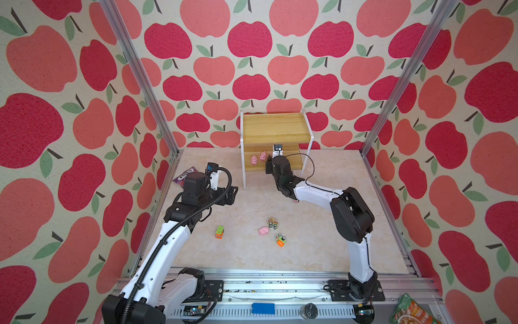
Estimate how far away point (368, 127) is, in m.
1.143
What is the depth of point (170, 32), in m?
0.795
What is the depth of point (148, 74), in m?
0.904
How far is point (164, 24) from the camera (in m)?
0.771
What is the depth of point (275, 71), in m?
0.916
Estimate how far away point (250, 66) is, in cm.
90.3
